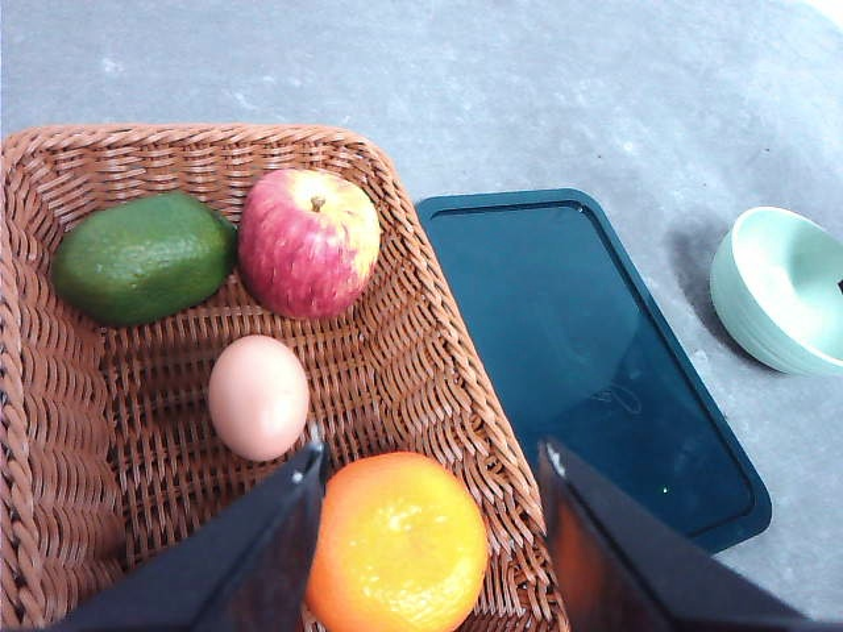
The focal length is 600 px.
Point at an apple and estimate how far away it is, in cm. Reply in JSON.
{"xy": [308, 242], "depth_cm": 27.9}
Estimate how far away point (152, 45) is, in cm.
42.4
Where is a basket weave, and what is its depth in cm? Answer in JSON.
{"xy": [119, 466], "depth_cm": 26.4}
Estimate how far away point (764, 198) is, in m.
0.57
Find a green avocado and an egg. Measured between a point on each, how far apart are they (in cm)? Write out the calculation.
Green avocado: pixel (145, 257), depth ≈ 26.7 cm
Egg: pixel (258, 398), depth ≈ 26.2 cm
Offset in the image plane ≈ 8.1 cm
Depth offset = 26.7 − 26.2 = 0.5 cm
Distance = √(offset in the image plane² + depth offset²) = √(8.1² + 0.5²) = 8.1 cm
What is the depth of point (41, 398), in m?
0.23
